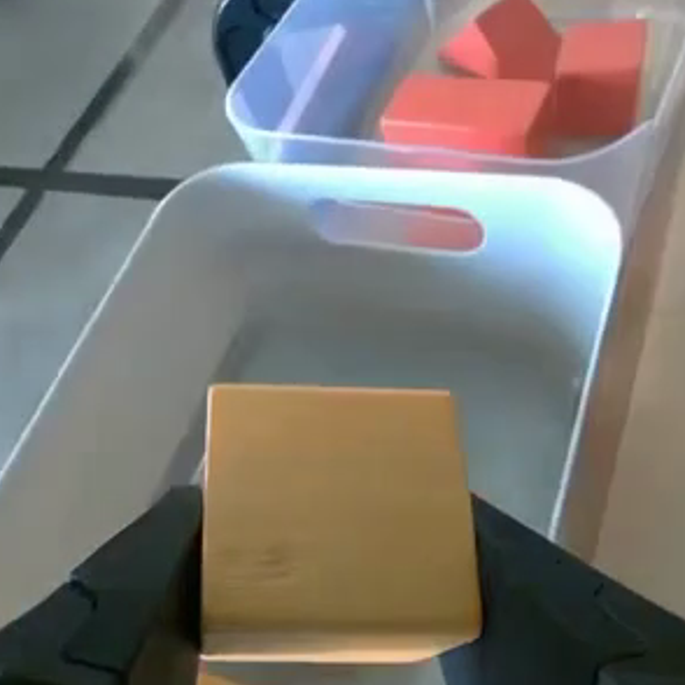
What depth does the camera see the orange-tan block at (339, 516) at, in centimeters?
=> 8.9 cm
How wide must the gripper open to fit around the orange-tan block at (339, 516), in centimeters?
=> 3.1 cm
